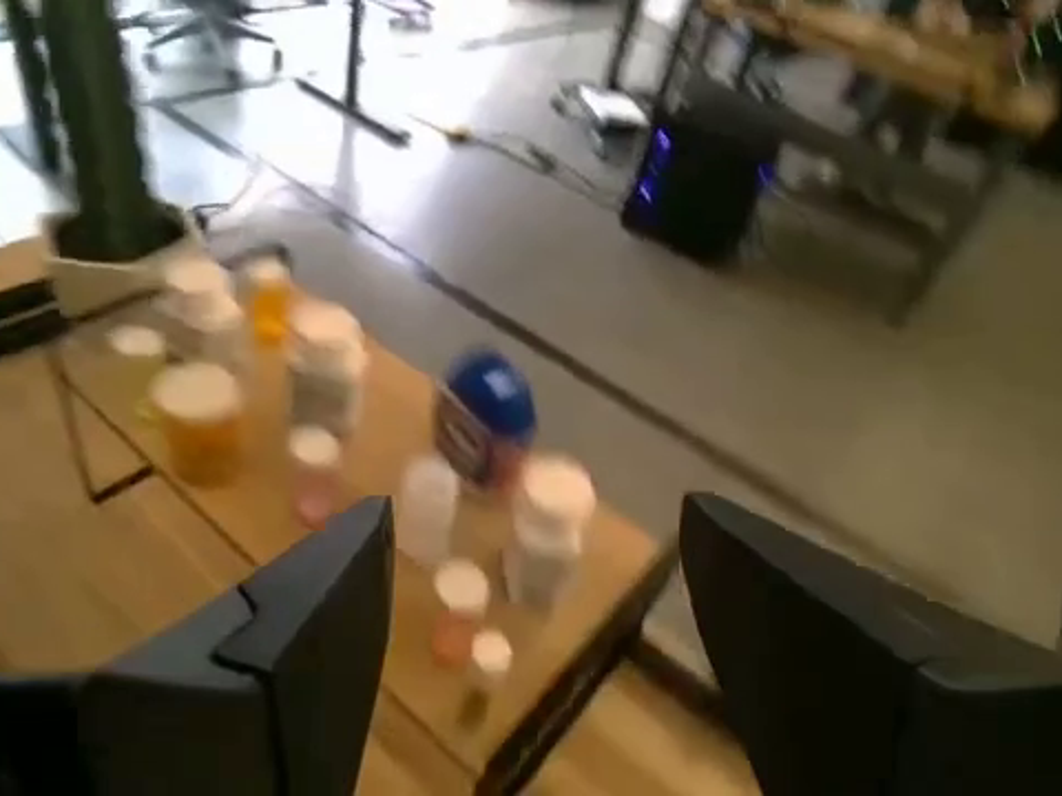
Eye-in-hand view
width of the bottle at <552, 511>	4 cm.
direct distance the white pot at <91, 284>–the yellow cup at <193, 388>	27 cm.
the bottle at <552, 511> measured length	9 cm.
